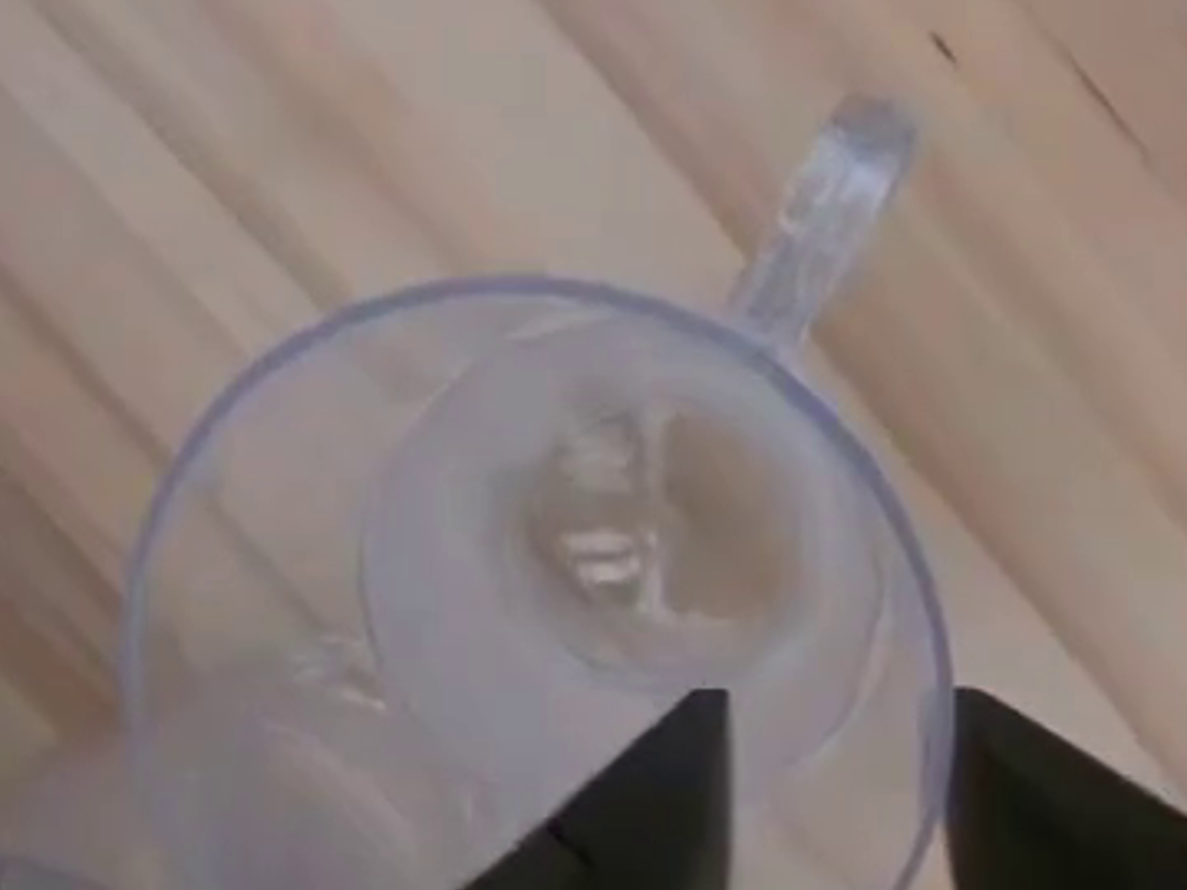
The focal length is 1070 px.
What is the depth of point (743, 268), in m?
0.165
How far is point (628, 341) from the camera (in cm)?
16.8
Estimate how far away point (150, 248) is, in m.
0.170
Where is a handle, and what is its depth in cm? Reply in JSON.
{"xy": [825, 192], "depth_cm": 16.2}
